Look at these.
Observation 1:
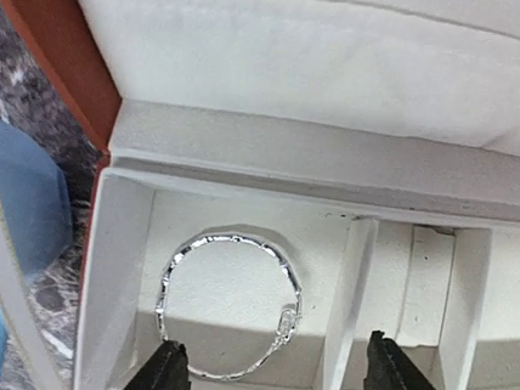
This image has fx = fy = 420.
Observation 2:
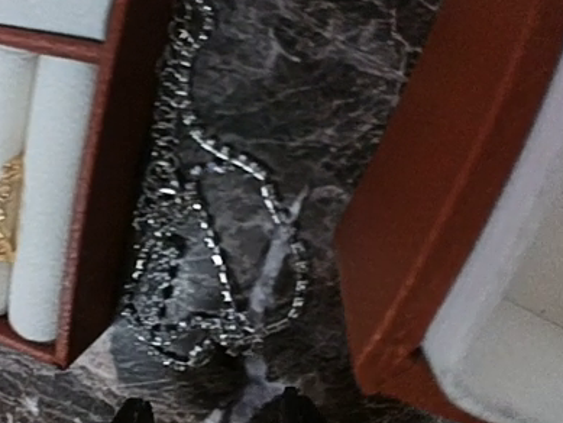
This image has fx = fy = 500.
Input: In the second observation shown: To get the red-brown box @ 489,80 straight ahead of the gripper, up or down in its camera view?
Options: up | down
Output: up
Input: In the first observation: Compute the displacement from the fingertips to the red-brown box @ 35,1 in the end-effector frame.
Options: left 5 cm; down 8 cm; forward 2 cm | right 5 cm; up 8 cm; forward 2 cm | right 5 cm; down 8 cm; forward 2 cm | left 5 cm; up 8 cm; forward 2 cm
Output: left 5 cm; up 8 cm; forward 2 cm
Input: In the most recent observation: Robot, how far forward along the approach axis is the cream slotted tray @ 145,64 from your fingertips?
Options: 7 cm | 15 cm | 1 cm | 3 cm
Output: 3 cm
